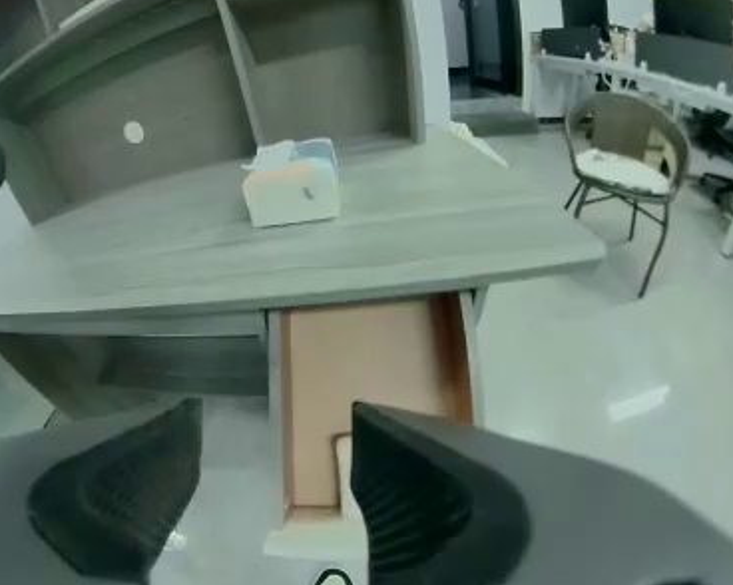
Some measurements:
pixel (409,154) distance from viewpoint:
41.4 cm
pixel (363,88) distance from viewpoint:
48.3 cm
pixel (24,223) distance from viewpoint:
41.0 cm
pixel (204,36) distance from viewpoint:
36.3 cm
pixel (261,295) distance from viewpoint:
20.8 cm
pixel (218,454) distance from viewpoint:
74.8 cm
